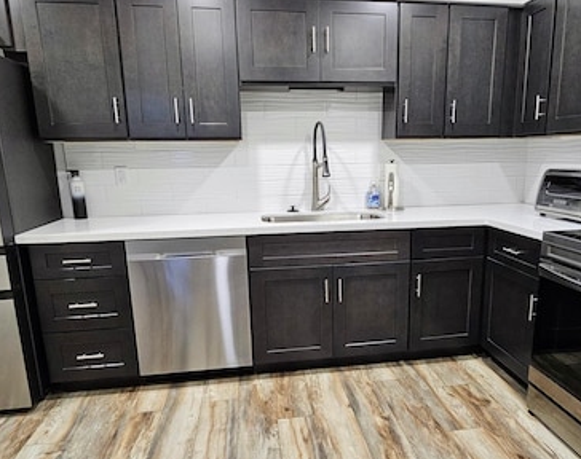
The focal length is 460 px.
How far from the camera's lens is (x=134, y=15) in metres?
2.70

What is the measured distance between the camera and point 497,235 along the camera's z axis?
2524 mm

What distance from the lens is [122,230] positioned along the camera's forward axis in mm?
2552

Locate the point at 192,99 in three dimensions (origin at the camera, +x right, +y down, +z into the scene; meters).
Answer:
(-0.54, -0.74, 2.77)

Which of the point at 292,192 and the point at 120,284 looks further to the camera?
the point at 292,192

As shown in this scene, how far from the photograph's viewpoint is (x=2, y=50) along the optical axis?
2.72 metres

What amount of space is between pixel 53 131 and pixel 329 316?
1842mm

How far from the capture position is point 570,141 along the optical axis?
2.73 meters

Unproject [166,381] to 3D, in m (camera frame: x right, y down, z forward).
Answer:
(-0.70, 0.89, 2.76)

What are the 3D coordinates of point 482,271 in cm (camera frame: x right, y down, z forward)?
(118, 26, 266)

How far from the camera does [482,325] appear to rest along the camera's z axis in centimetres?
270

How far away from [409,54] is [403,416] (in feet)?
6.85

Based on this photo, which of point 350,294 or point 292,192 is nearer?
point 350,294

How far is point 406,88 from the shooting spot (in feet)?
9.16

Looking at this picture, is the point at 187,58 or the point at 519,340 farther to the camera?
the point at 187,58

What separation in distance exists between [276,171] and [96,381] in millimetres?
1647

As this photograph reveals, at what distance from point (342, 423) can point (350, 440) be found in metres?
0.15

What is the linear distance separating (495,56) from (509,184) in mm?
933

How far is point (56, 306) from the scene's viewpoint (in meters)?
2.61

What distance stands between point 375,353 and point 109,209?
6.25 ft

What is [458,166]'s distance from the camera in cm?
320
